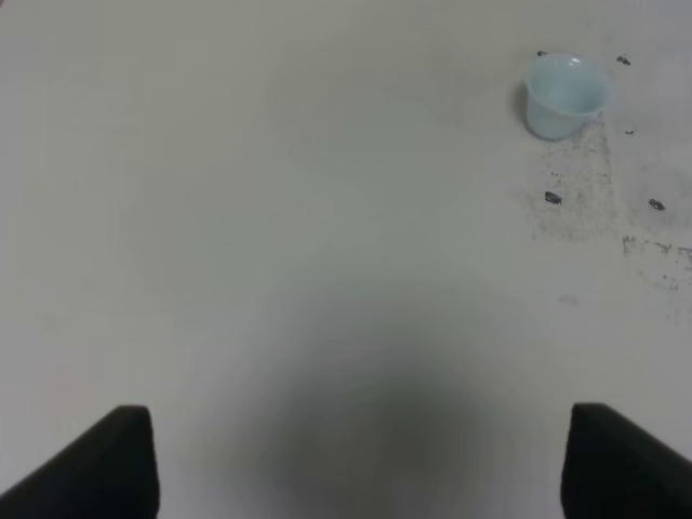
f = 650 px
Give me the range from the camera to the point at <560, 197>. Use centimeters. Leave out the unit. 45.5
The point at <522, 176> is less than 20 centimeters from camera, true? No
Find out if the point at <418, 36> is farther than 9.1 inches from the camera Yes
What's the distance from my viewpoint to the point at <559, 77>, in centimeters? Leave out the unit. 47.3
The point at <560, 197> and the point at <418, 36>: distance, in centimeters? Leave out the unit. 18.2
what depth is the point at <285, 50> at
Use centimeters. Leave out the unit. 51.0
